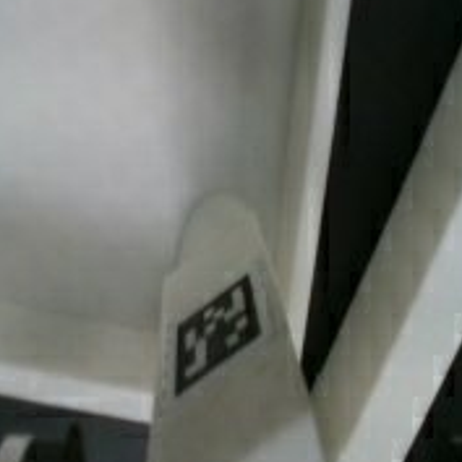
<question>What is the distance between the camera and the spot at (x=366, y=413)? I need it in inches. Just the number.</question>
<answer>5.5</answer>
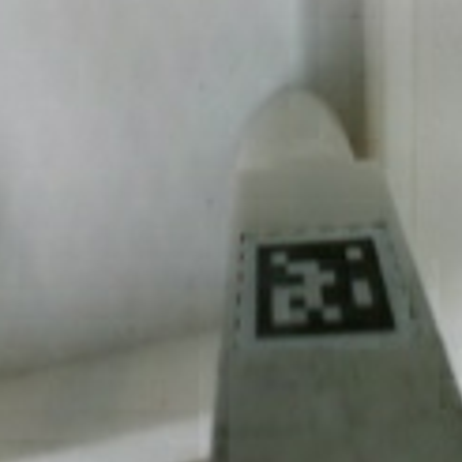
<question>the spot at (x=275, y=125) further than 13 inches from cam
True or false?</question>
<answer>false</answer>
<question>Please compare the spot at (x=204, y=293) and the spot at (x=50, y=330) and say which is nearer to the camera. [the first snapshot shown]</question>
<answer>spot at (x=204, y=293)</answer>
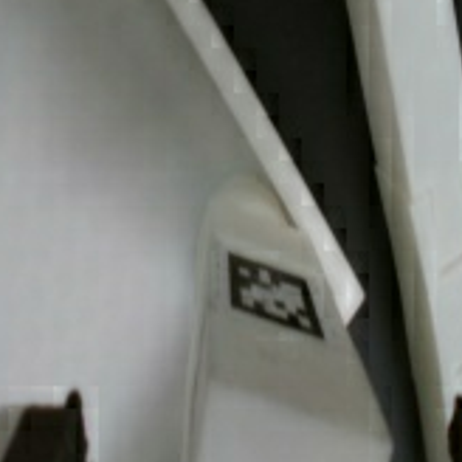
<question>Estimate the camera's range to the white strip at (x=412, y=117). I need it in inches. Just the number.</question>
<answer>4.9</answer>
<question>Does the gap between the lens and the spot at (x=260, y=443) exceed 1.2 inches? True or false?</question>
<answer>true</answer>
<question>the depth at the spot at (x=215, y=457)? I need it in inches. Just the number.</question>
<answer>2.9</answer>
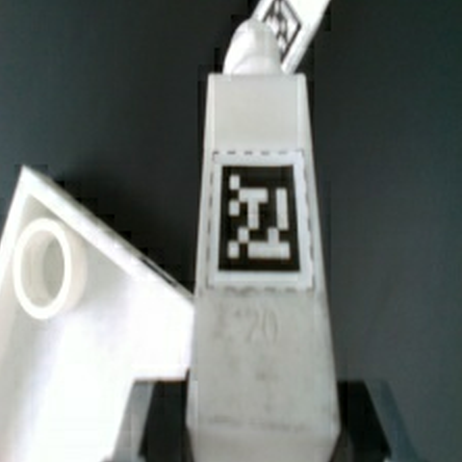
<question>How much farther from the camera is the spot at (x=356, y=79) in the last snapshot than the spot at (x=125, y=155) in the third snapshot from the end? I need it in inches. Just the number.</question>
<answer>2.9</answer>
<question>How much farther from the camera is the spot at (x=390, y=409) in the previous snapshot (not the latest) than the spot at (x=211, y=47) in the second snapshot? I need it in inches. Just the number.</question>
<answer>1.0</answer>
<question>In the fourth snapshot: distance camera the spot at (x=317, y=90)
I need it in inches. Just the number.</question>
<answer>9.0</answer>
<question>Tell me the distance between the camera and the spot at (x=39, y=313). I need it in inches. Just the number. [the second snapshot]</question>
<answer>6.5</answer>
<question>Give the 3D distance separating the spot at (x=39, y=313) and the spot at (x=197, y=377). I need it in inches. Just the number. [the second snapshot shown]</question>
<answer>1.7</answer>
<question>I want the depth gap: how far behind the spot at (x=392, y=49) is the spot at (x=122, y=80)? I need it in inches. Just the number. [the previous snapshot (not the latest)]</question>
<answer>1.0</answer>
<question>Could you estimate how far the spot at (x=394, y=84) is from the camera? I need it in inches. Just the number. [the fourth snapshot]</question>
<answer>9.0</answer>
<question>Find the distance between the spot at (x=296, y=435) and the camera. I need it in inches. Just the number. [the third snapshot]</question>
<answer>2.9</answer>
